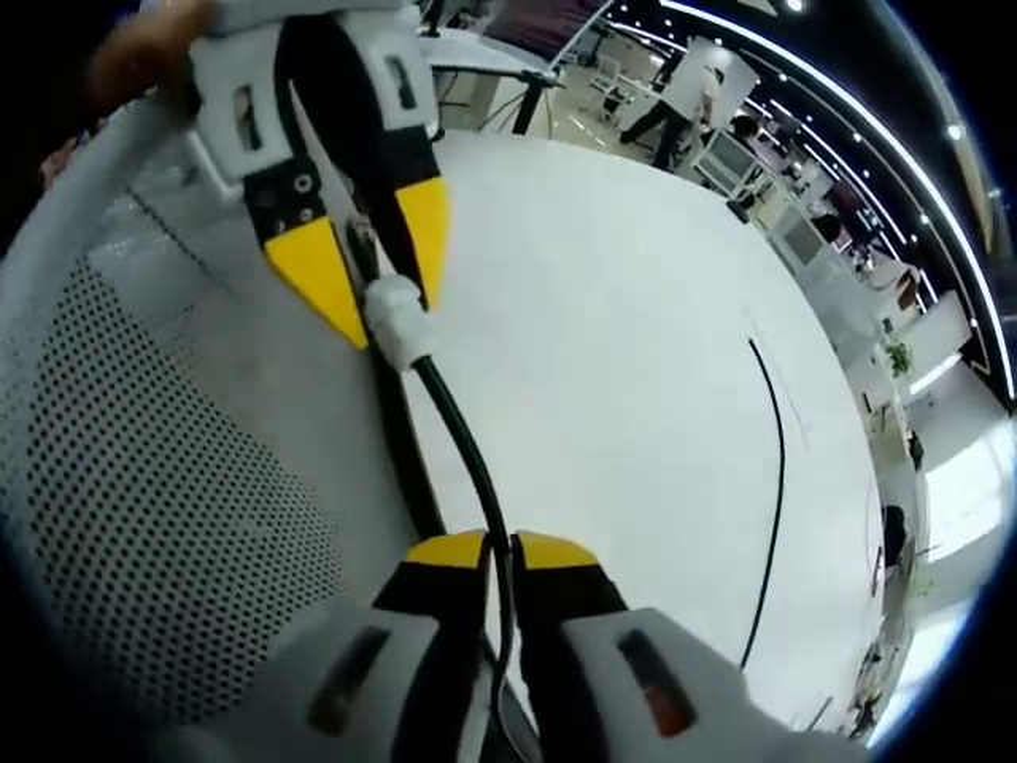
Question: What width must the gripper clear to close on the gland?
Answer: It's about 0.017m across.

